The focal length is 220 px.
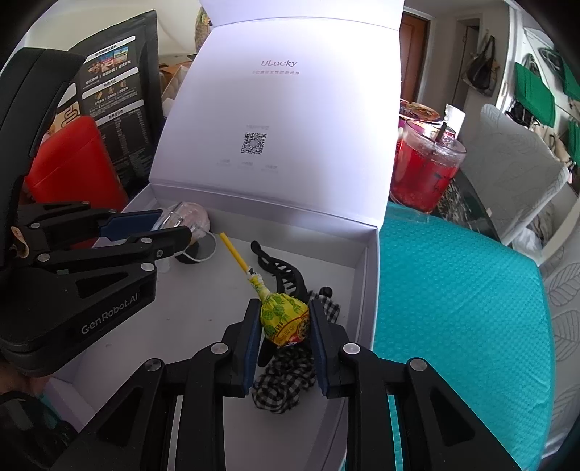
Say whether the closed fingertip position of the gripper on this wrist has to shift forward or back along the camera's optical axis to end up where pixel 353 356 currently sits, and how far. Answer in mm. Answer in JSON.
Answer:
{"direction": "back", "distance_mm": 58}

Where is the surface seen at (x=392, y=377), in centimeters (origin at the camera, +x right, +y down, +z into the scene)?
(3.9, 4.7, 6.4)

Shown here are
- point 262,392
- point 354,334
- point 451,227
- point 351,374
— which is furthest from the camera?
point 451,227

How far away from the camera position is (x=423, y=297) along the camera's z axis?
17.5 cm

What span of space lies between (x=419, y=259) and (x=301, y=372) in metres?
0.165

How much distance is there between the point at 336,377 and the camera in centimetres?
6.6

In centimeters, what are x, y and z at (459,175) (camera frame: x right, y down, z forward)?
(38.0, -15.8, 35.9)

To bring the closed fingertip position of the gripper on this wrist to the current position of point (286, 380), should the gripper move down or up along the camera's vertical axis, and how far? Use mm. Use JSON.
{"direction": "down", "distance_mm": 42}

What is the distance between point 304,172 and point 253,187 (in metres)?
0.041

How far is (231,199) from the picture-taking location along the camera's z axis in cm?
17.9

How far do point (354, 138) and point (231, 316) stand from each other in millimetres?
167

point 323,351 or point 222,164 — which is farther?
point 222,164

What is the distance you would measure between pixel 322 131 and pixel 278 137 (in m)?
0.035

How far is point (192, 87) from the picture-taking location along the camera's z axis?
0.577ft

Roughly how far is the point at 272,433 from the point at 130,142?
34.8 cm

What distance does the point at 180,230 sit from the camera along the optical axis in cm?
14.1

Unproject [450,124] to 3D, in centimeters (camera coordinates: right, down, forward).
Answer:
(36.5, -27.2, 33.6)

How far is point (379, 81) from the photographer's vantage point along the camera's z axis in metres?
0.139

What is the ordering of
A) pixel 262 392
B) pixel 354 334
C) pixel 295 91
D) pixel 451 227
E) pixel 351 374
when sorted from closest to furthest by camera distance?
pixel 351 374 → pixel 262 392 → pixel 354 334 → pixel 295 91 → pixel 451 227

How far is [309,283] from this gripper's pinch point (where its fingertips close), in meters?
0.061

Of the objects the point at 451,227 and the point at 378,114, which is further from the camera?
the point at 451,227

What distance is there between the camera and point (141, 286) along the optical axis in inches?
3.17

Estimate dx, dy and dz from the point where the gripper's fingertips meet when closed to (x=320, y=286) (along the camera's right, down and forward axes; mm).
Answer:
(29, -4, 55)

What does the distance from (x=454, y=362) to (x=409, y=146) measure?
9.13 inches

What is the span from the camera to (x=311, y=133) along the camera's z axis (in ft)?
0.512

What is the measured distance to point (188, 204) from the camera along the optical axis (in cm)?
18.8
